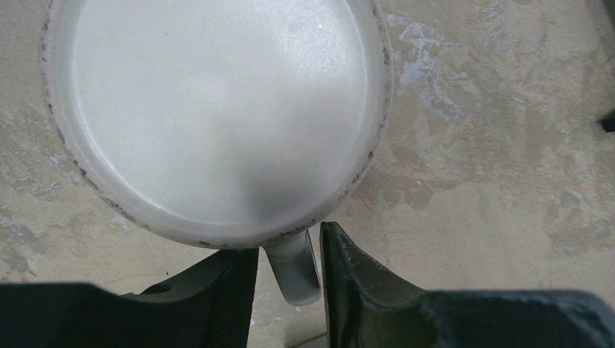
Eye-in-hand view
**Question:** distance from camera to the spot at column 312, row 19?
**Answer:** 9.2 centimeters

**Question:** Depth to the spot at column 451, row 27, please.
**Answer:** 19.2 centimeters

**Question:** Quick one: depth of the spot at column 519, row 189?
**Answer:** 21.2 centimeters

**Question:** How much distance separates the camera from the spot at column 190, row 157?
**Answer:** 9.7 centimeters

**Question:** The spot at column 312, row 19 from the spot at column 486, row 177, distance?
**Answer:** 17.3 centimeters

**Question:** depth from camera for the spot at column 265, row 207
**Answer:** 10.3 centimeters

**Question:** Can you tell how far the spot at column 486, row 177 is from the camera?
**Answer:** 20.9 centimeters

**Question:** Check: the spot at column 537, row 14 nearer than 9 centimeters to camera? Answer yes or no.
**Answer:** No

